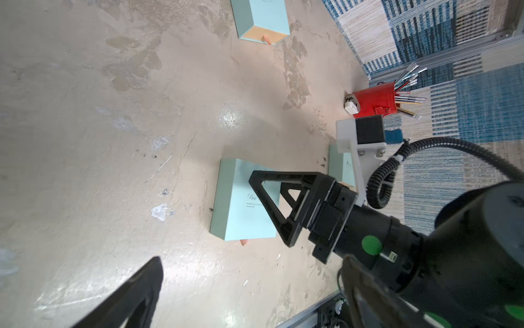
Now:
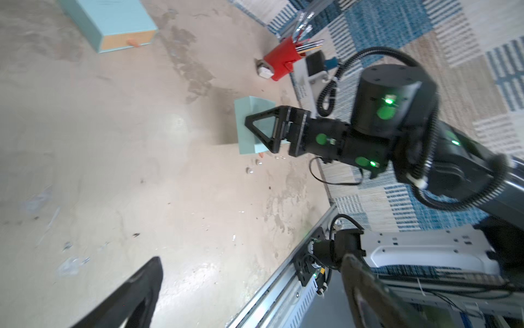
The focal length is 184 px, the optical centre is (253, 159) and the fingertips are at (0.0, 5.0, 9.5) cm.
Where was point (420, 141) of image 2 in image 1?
out of view
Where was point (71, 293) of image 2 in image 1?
[153, 237]
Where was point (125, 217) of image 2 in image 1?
[209, 189]
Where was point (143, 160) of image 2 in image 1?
[237, 144]
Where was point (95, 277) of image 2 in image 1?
[172, 232]
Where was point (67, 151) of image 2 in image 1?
[192, 110]
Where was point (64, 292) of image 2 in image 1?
[149, 233]
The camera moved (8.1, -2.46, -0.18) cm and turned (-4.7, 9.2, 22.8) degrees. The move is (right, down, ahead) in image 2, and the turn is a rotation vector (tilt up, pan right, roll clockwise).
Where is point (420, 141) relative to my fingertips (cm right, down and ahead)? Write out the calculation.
Same point in image 1: out of view, so can't triangulate
Estimated depth ≈ 21.5 cm
Right of the camera ≈ 19.8 cm
Down from the camera ≈ -1.9 cm
Offset = (right, down, depth) - fingertips = (19.8, -1.9, 21.5) - (0.0, 5.0, 9.5) = (19.8, -6.9, 12.0) cm
Would the fingertips close on that exact spot? no
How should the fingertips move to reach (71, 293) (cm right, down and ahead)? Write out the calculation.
Same point in image 1: (153, 237)
Lens distortion: small
Without the rotation = (153, 237) rotated by (4.7, -9.2, -22.8) degrees = (156, 266)
Disparity in x = 156 - 71 = 85 px
Pixels from centre = 156 - 253 = -97 px
Depth = (focal length * move right - pixels from centre * move ahead) / disparity = (184 * 8.1 - (-97) * (-0.18)) / 85 = (1490.4 - 17.46) / 85 = 1472.94 / 85 = 17.3 cm
Right of the camera ≈ -17.1 cm
Down from the camera ≈ 12.0 cm
Offset = (right, down, depth) - fingertips = (-17.1, 12.0, 17.3) - (0.0, 5.0, 9.5) = (-17.1, 7.0, 7.8) cm
Would the fingertips close on that exact spot? no
